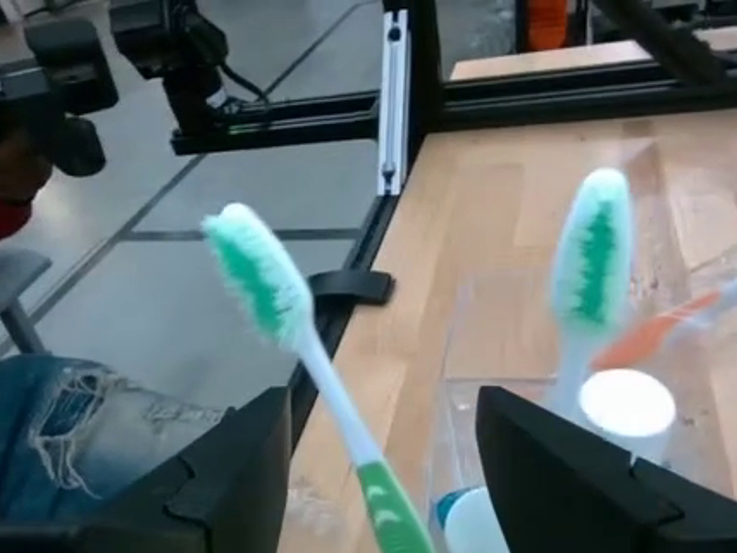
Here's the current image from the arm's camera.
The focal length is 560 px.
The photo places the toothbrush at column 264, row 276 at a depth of 0.11 m.
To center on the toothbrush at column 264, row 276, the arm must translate left.
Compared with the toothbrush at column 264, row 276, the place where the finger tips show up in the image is lower.
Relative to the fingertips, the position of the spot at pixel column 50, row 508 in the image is lower.
